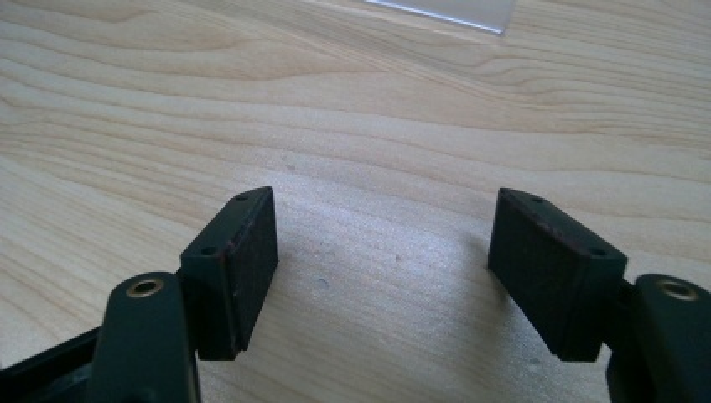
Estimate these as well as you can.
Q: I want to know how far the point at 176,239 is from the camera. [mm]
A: approximately 109 mm
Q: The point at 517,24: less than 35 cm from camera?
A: yes
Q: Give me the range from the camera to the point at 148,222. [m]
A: approximately 0.112 m
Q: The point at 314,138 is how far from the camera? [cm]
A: approximately 12.7 cm
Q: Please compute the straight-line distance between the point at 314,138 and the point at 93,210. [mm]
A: approximately 74 mm
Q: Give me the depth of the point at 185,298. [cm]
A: approximately 6.3 cm
